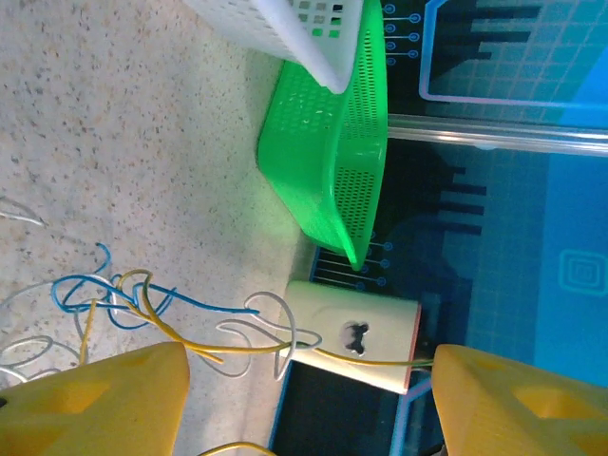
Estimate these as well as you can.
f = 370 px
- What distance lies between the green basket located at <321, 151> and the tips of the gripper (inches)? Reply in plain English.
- Something like 10.9 in.
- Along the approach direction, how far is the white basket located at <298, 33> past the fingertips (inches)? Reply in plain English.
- About 6.0 in, forward only.
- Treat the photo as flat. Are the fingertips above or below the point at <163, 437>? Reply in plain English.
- The fingertips appear above the point at <163, 437> in the photo.
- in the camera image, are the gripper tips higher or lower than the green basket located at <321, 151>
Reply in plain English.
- The gripper tips are lower in the camera image.
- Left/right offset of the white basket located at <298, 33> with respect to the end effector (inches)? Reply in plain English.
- Probably 0.3 in to the left.
